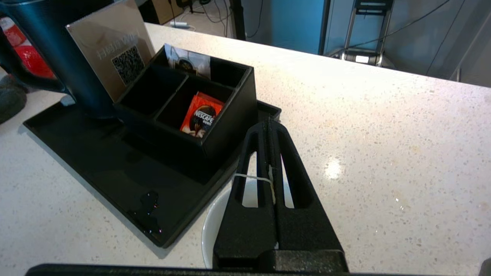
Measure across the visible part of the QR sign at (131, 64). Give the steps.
Physical size ≈ 4.2 cm
Edges: (118, 72), (141, 59)
Size in pixels = √((141 − 118)² + (72 − 59)²) = 26 px
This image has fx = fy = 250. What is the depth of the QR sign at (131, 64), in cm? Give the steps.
Depth = focal length × physical size ÷ size in pixels = 250 × 4.2 ÷ 26 = 40.4 cm
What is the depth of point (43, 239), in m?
0.289
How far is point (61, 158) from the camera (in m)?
0.376
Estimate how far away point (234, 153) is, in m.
0.339
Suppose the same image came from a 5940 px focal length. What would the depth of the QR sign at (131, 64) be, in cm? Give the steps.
Depth = focal length × physical size ÷ size in pixels = 5940 × 4.2 ÷ 26 = 959.5 cm
